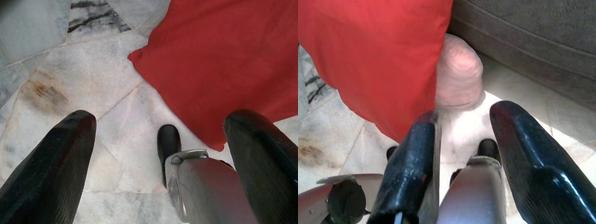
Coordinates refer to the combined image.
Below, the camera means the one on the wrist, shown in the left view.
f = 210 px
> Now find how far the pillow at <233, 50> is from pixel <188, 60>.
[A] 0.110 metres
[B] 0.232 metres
A
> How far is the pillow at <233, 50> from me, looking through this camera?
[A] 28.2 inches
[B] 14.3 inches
B
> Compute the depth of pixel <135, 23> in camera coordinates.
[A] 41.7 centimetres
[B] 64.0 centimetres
B
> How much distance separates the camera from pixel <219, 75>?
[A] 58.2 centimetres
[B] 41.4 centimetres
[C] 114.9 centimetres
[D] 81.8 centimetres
B
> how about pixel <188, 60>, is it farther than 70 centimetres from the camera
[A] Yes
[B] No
B
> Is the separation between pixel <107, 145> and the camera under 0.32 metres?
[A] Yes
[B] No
B
